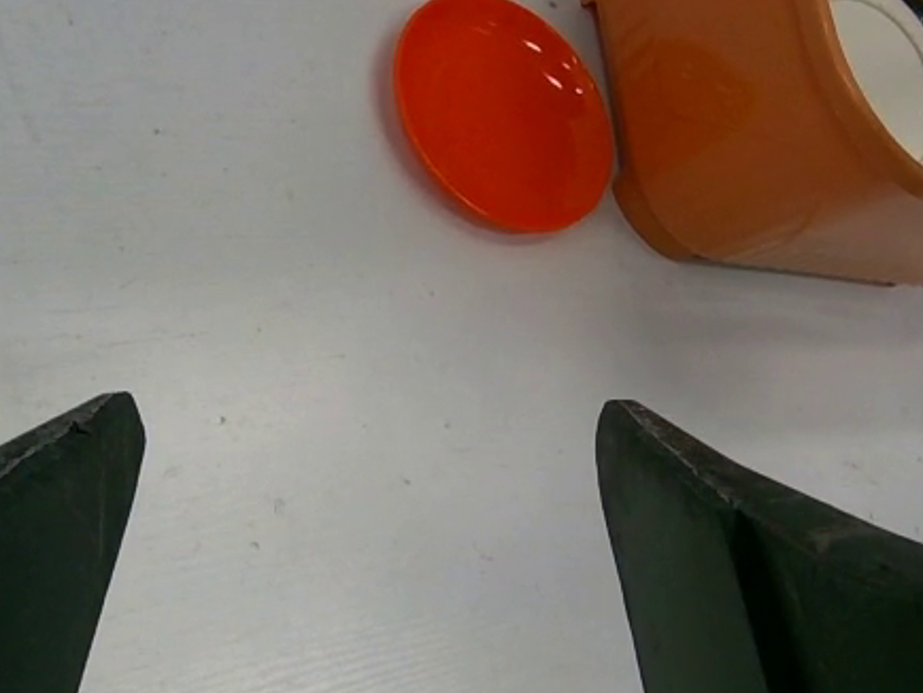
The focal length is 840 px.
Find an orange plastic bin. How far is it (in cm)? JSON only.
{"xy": [730, 103], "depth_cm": 43.3}
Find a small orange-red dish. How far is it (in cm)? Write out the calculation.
Position in the image: (500, 109)
Opposite edges: (422, 8), (581, 220)
Span in the image = sqrt((581 - 422)^2 + (220 - 8)^2) = 265 px
True span ≈ 15.1 cm
Depth = focal length * true span / span in the image = 840 * 15.1 / 265 = 47.9 cm
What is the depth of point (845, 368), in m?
0.592
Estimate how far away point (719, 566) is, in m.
0.092
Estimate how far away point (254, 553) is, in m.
0.355
